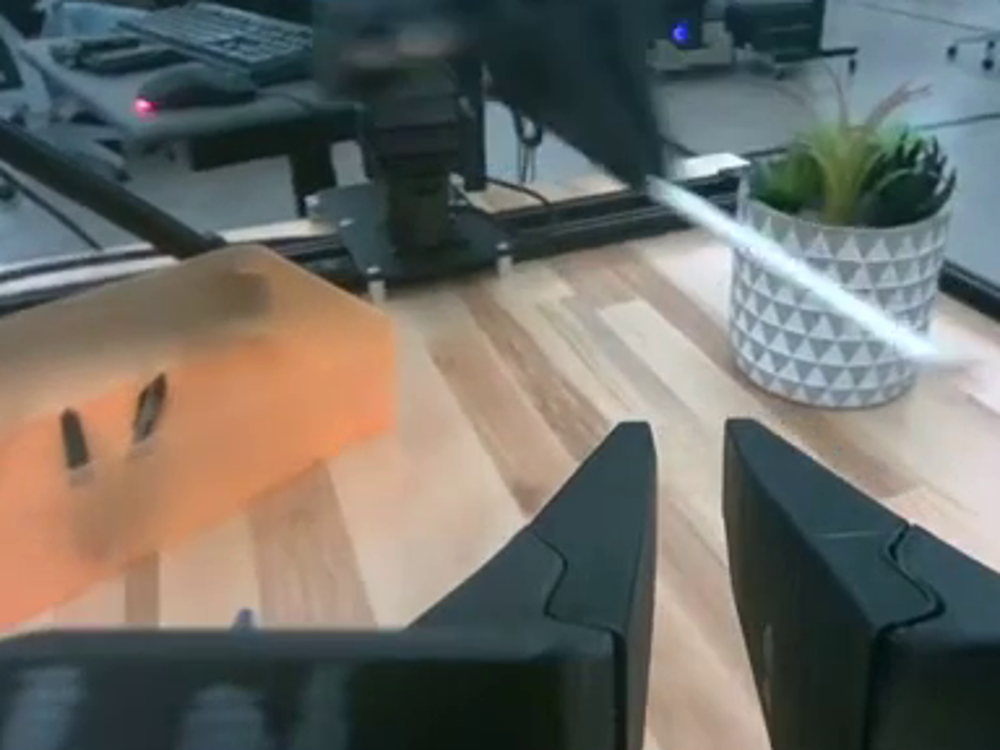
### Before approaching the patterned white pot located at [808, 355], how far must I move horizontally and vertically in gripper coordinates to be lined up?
right by 4.4 in, down by 6.2 in

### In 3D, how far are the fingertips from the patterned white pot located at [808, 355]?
16.8 in

